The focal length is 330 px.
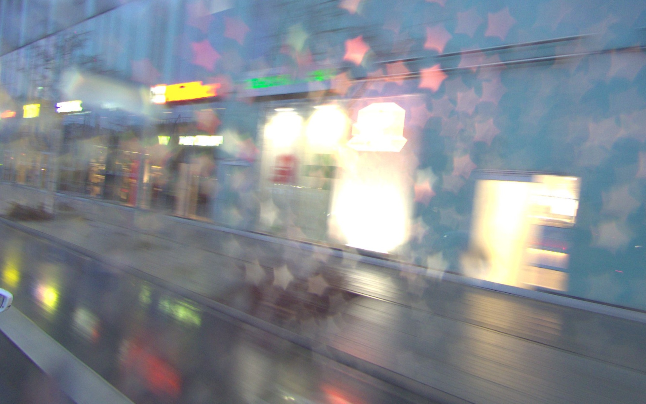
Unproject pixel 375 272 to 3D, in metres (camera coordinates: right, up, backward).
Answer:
(1.13, -1.31, -7.36)

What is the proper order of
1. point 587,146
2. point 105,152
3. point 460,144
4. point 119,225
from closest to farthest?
point 587,146
point 460,144
point 119,225
point 105,152

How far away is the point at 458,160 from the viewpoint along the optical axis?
7352 mm

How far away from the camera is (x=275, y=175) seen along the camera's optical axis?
10416mm

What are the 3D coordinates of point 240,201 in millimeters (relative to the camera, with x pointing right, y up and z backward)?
(-2776, 313, -10943)

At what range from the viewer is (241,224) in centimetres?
1085

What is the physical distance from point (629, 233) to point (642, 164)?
3.80ft

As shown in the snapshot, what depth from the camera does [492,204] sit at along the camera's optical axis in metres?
7.00

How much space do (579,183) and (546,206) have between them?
66 cm

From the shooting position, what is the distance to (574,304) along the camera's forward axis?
20.2 feet

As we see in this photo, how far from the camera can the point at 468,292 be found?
7041mm

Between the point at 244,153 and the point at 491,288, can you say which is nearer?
the point at 491,288

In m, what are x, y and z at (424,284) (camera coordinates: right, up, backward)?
(2.19, -1.56, -7.27)

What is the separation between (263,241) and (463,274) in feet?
18.6

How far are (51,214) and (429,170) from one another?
11423mm

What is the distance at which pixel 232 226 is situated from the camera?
1108 cm

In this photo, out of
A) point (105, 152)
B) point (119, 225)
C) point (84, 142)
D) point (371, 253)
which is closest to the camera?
point (371, 253)

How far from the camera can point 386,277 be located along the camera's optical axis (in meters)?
7.35

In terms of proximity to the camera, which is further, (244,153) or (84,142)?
(84,142)

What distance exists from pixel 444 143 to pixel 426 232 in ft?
6.51

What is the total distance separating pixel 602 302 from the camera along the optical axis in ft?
19.6

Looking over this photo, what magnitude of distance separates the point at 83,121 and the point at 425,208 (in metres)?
11.2

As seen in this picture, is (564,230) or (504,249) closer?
(564,230)
